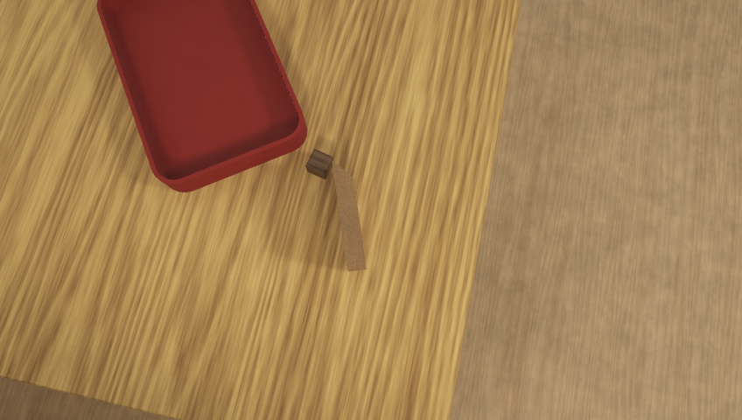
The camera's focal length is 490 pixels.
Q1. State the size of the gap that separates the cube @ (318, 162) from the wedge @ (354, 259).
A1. about 12 millimetres

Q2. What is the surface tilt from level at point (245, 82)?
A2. about 0 deg

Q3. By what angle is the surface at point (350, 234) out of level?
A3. about 74 deg

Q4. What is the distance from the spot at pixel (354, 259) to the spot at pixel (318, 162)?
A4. about 126 millimetres

